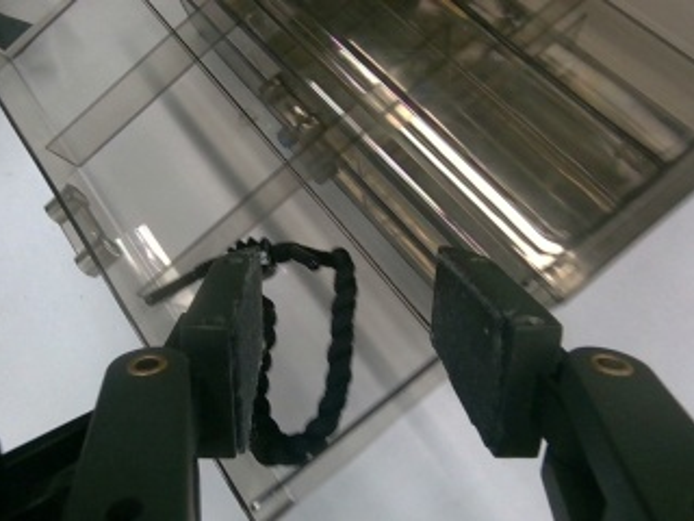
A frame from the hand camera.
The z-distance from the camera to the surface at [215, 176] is 0.244 m.
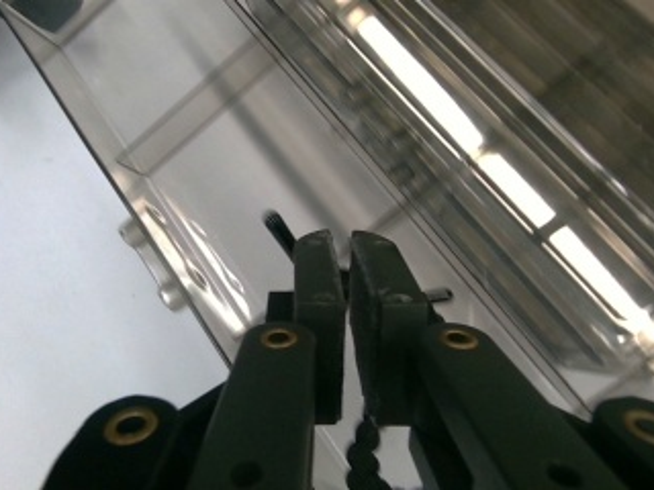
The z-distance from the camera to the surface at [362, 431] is 0.192 m.
